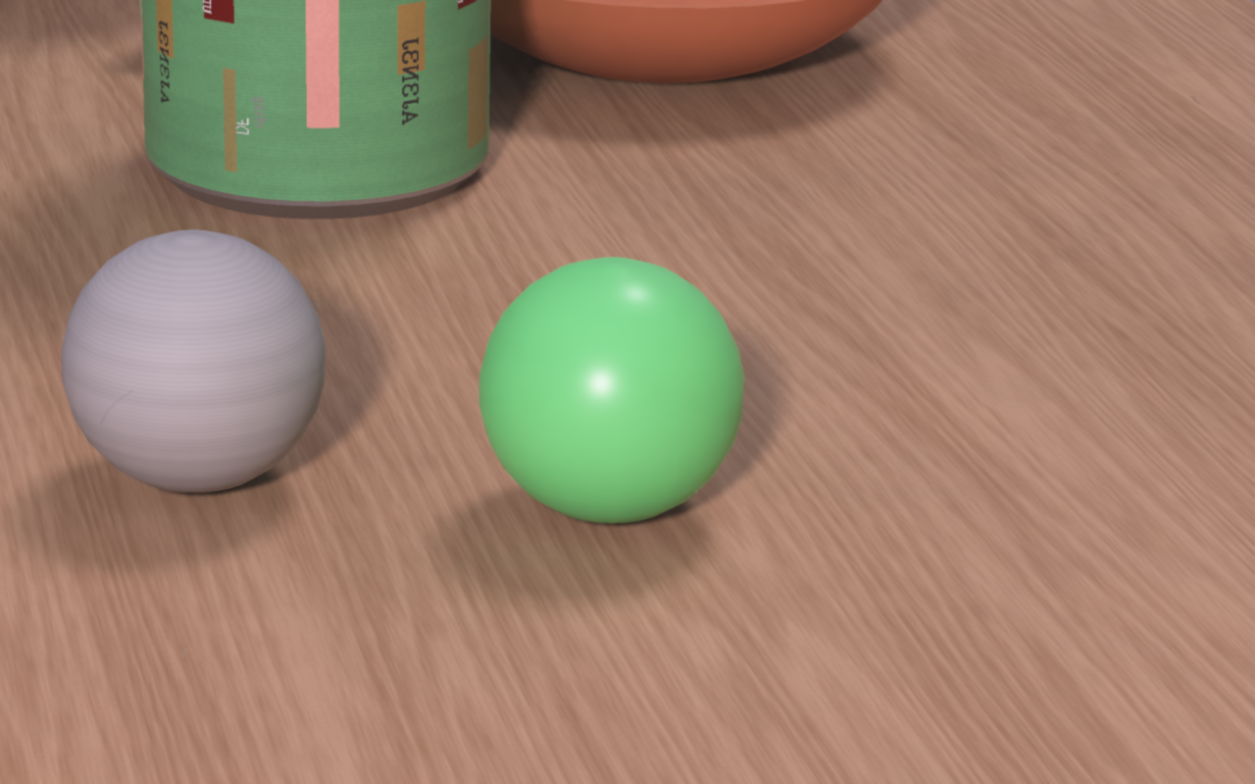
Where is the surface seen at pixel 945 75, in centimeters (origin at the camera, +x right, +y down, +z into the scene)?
(6.8, -6.7, 72.8)

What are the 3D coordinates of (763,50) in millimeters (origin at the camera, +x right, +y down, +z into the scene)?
(28, -70, 698)

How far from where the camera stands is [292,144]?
2.050 ft

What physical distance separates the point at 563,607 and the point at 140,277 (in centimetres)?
8.0

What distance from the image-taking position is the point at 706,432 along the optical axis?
49.9 centimetres

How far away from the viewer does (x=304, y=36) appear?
0.617m

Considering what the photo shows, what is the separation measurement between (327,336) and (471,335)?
0.024 metres

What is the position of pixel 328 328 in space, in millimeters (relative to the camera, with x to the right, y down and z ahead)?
(-51, -11, 585)

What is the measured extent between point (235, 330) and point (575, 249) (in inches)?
5.28

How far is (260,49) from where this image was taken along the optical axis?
2.030 ft

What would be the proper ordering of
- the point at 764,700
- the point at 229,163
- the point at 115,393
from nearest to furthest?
the point at 764,700, the point at 115,393, the point at 229,163

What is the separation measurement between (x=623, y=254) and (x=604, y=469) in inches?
5.19

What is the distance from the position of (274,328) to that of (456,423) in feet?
0.175

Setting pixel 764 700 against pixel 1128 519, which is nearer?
pixel 764 700

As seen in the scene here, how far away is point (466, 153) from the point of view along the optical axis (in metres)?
0.644

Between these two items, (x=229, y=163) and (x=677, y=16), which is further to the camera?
(x=677, y=16)

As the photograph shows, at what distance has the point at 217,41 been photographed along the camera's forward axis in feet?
2.039

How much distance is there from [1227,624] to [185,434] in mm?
154

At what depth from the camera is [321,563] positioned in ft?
1.640

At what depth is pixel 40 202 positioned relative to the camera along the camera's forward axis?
63.9cm

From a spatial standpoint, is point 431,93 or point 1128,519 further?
point 431,93

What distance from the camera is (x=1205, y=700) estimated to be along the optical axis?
18.42 inches

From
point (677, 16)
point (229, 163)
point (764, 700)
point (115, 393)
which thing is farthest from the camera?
point (677, 16)
